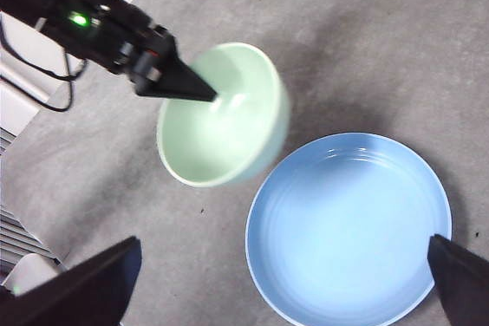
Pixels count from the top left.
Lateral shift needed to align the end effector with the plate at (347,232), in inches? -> 2.4 in to the right.
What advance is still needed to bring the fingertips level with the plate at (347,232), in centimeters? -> About 22.5 cm.
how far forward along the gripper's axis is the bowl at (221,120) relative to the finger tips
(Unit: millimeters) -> About 305 mm.
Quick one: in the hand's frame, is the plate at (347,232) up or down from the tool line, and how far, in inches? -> 5.5 in down.
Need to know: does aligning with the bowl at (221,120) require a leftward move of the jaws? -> Yes.
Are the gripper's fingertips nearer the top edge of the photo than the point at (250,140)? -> No.
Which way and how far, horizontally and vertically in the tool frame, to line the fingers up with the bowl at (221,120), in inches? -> 2.7 in to the left and 1.9 in down.
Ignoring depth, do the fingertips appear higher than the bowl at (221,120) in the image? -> No.
